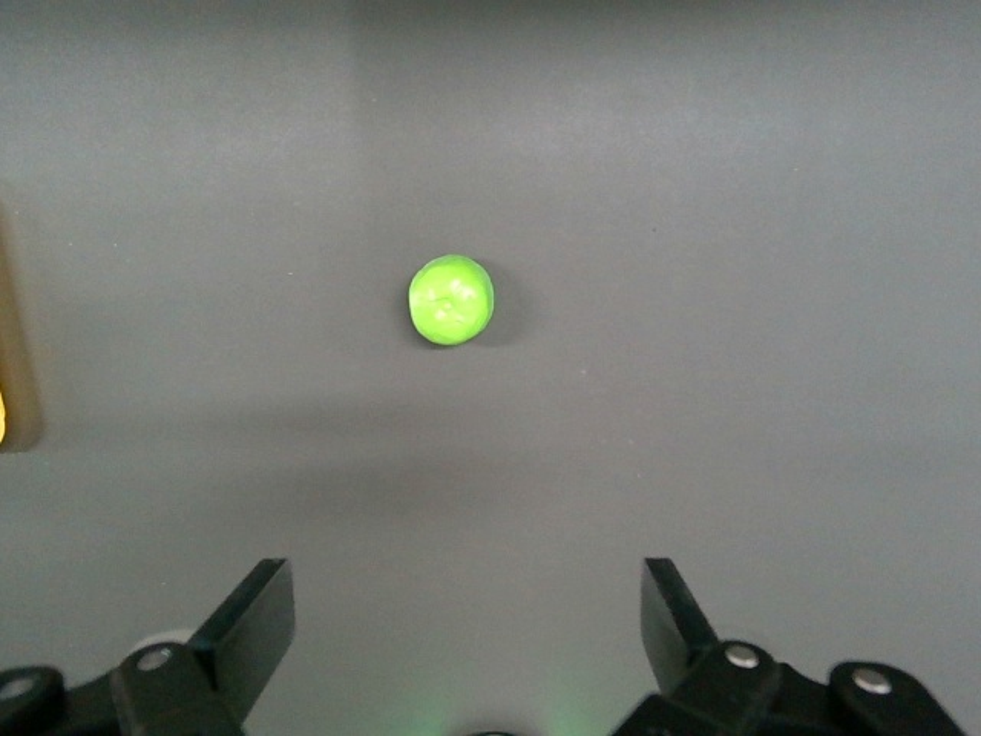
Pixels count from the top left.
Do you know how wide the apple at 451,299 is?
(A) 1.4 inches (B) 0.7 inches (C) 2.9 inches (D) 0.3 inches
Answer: (C)
